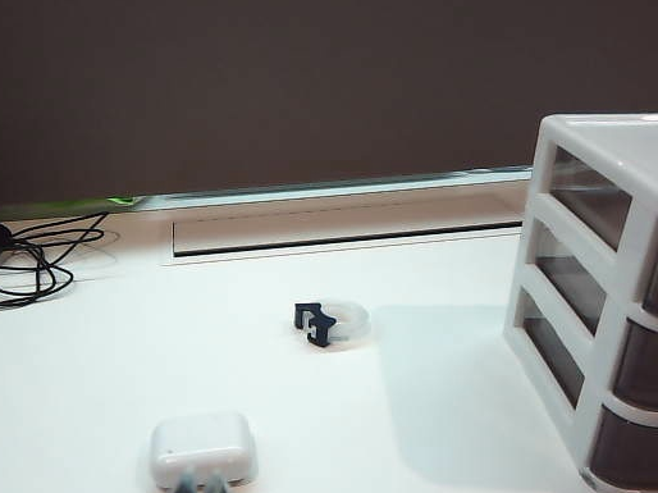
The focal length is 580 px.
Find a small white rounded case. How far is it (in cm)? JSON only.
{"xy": [205, 450], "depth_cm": 30.8}
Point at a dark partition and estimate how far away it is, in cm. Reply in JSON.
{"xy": [223, 72], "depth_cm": 61.6}
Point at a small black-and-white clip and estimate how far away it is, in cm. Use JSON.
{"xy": [330, 324], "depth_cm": 42.6}
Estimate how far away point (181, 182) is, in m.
0.671
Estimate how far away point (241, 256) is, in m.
0.572
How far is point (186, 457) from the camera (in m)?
0.304
